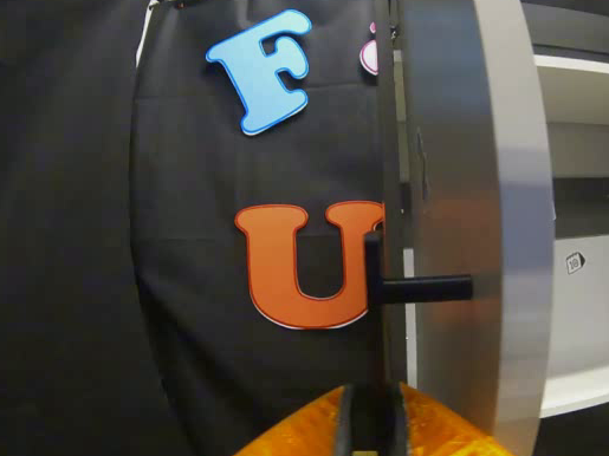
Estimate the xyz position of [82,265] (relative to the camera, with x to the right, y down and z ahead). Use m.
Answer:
(-0.463, 0.085, 0.681)

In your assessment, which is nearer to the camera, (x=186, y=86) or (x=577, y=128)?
(x=577, y=128)

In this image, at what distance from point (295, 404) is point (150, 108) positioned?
838 mm

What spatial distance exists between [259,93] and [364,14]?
1.054 feet

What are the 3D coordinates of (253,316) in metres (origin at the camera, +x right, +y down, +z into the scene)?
(-0.113, 0.210, 0.781)

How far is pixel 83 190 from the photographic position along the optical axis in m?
0.695

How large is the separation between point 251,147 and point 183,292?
383 millimetres

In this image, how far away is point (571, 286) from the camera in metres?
0.508

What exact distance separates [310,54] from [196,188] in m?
0.413

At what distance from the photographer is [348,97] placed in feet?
2.454

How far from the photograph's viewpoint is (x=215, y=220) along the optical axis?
0.791 meters

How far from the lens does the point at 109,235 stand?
75.4 cm

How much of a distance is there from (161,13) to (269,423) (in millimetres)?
1196

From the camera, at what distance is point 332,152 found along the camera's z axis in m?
0.755

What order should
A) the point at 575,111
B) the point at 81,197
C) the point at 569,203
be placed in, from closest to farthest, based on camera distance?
the point at 575,111, the point at 569,203, the point at 81,197

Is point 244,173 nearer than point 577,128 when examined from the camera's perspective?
No

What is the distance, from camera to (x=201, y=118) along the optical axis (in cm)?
79.9

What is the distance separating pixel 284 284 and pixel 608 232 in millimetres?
630

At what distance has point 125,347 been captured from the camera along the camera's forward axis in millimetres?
744

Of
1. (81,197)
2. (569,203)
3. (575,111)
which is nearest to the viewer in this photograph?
(575,111)

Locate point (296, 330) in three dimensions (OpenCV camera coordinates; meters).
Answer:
(-0.023, 0.242, 0.768)

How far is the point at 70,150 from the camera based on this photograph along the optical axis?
0.662 metres

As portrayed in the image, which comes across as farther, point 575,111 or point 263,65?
point 263,65
